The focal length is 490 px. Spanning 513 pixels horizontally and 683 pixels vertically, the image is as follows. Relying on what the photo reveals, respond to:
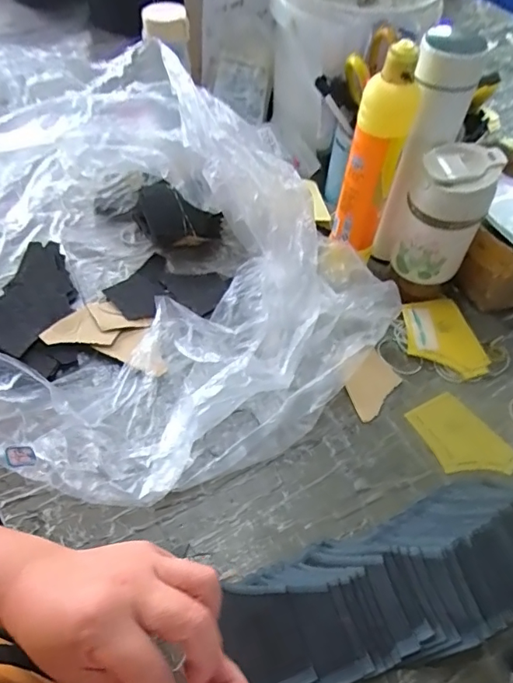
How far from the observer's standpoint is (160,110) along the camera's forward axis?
1.821 feet

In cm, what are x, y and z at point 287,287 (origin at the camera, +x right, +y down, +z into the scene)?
(2.9, -4.3, 49.7)

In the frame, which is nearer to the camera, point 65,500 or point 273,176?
point 65,500

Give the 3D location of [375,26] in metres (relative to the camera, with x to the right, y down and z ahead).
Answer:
(0.129, -0.329, 0.628)

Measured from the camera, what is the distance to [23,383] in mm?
436

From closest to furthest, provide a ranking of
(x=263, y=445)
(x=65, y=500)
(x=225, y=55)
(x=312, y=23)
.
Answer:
(x=65, y=500)
(x=263, y=445)
(x=312, y=23)
(x=225, y=55)

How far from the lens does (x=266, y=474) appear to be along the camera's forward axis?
0.455 metres

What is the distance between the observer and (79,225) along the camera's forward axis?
0.680m

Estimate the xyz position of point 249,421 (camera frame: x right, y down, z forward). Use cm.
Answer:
(-0.7, 8.9, 49.1)

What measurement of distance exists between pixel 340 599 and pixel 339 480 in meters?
0.120

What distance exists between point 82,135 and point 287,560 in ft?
1.538

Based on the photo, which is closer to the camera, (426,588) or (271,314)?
(426,588)

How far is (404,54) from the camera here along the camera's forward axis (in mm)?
490

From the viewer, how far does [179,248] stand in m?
0.641

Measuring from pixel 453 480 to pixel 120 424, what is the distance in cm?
32.9

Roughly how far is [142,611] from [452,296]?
1.771 feet

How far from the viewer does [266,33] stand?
32.67 inches

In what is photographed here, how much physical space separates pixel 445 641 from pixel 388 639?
4.2cm

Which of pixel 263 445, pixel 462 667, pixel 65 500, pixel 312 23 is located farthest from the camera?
pixel 312 23

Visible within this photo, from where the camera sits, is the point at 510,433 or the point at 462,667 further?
the point at 510,433

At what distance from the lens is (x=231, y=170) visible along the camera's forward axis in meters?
0.474

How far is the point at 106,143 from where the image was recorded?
0.553 meters

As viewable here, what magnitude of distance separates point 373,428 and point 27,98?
55.0 centimetres
